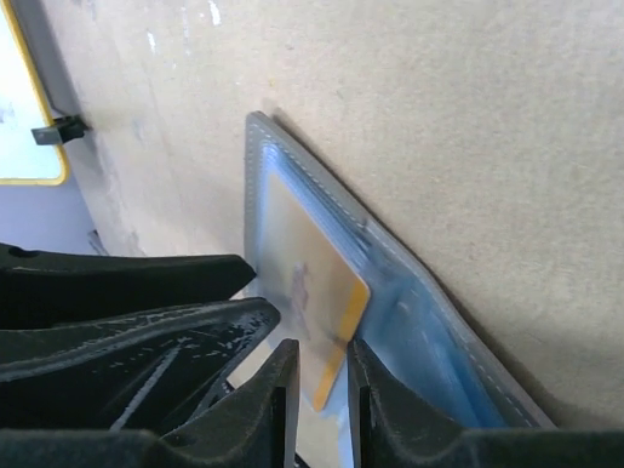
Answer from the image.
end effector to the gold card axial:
19mm
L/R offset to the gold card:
left by 5mm
